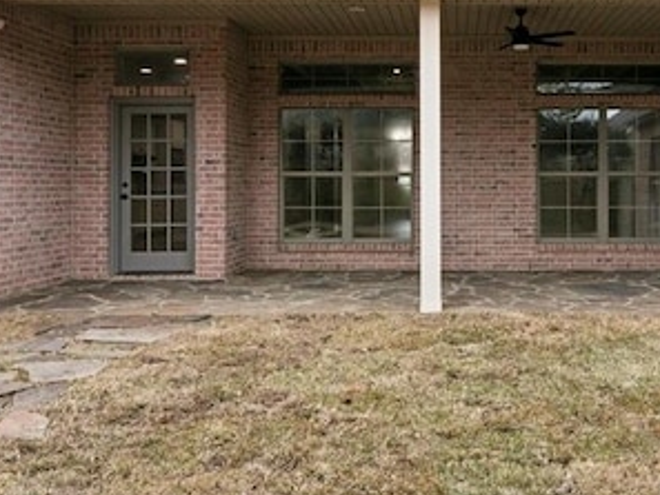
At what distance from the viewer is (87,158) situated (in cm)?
946

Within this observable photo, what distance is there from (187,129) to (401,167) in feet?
8.93

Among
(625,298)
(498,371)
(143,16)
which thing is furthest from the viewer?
(143,16)

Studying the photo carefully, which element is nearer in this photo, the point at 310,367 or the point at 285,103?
the point at 310,367

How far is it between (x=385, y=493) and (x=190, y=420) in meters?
1.34

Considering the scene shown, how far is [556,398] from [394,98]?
21.0 feet

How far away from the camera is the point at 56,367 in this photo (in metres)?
5.15

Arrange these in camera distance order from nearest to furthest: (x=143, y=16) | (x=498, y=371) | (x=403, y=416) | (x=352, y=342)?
1. (x=403, y=416)
2. (x=498, y=371)
3. (x=352, y=342)
4. (x=143, y=16)

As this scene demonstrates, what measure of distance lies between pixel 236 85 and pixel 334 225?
2213mm

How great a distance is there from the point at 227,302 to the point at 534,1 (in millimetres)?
4234

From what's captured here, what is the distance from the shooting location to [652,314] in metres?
6.19

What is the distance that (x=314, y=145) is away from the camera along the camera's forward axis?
1001 cm

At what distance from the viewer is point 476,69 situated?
941cm

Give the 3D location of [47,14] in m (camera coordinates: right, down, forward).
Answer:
(-3.11, -2.65, 8.78)

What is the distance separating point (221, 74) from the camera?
9.00 meters

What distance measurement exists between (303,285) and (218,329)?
8.22 feet

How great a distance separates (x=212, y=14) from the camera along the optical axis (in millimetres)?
8577

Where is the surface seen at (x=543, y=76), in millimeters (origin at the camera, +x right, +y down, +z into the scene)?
(2844, -2289, 9362)

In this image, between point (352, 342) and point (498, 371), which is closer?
point (498, 371)

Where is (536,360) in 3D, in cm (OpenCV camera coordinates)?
(137, 75, 476)

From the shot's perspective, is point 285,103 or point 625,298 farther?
point 285,103

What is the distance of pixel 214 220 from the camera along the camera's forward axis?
914cm

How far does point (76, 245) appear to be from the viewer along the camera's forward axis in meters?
9.55
